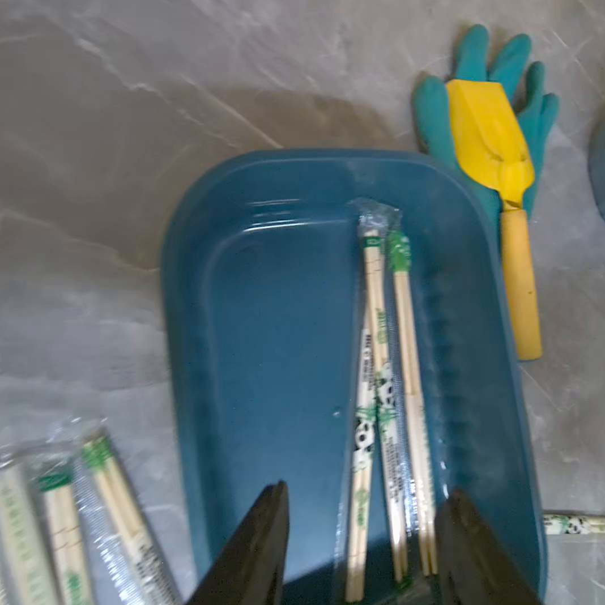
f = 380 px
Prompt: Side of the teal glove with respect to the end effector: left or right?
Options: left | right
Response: right

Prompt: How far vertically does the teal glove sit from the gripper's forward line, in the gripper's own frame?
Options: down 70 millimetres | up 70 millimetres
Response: up 70 millimetres

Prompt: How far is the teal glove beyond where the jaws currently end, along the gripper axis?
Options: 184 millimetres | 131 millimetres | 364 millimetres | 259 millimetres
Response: 259 millimetres

